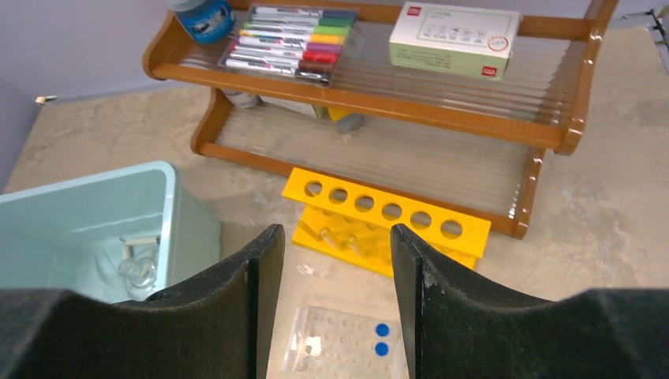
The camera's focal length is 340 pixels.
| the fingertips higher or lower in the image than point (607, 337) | Higher |
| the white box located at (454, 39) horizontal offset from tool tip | Right 0.11m |
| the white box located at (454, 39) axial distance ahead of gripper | 0.23m |
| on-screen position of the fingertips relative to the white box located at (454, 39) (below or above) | Below |
